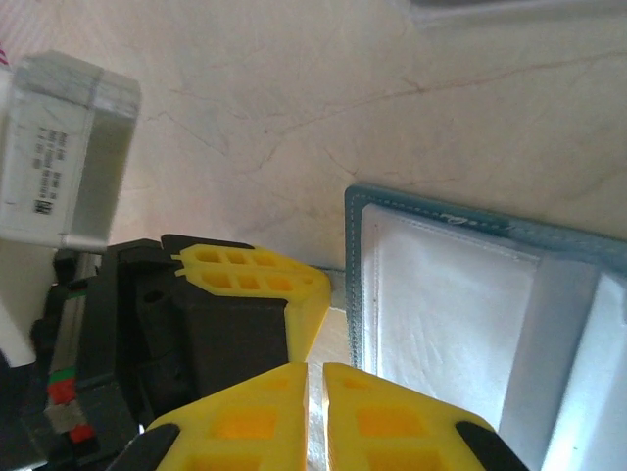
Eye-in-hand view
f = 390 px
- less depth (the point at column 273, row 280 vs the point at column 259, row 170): The point at column 273, row 280
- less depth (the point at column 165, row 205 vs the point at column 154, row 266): The point at column 154, row 266
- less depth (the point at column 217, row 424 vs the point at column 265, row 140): The point at column 217, row 424
